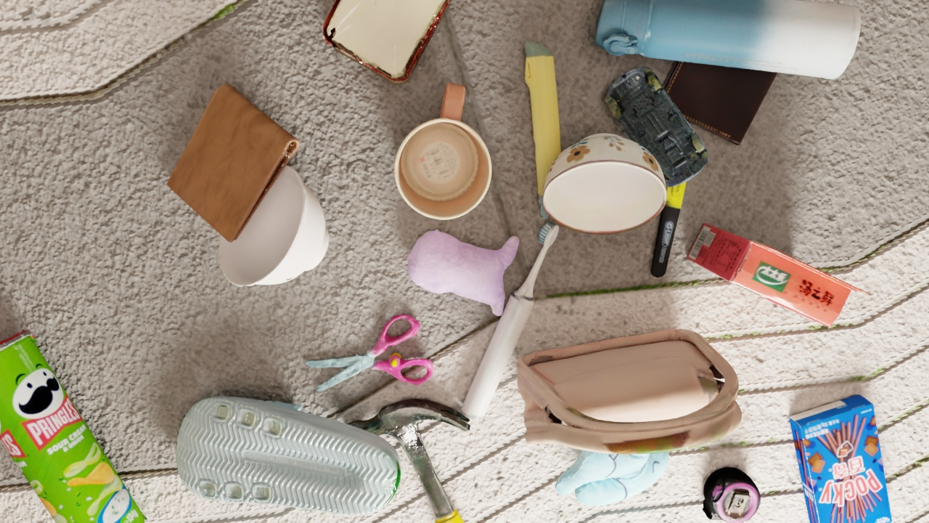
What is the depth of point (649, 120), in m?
0.62
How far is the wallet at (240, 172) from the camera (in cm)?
61.6
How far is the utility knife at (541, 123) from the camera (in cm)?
65.1
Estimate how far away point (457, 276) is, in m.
0.64
